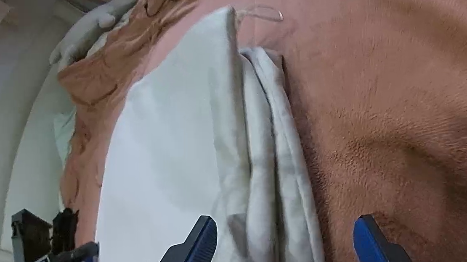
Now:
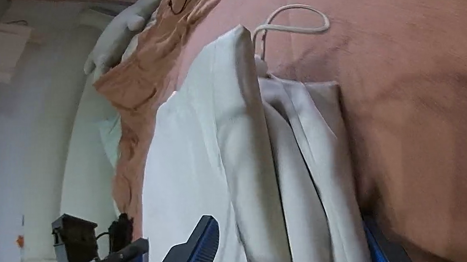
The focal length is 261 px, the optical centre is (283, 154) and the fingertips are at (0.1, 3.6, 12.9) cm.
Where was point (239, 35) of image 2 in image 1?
[230, 10]
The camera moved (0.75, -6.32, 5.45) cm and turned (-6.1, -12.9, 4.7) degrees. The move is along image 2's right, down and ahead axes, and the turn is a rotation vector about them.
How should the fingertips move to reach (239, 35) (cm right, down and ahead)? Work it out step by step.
Same point in image 1: (230, 10)
Lens distortion: too large to triangulate
Estimated depth ≈ 11.1 cm
Right of the camera ≈ -2.0 cm
Down from the camera ≈ -5.6 cm
From the fingertips = (right, down, depth) − fingertips = (-2.0, -5.6, 11.1) − (0.1, 3.6, 12.9) = (-2.1, -9.2, -1.8) cm
Between the fingers? no
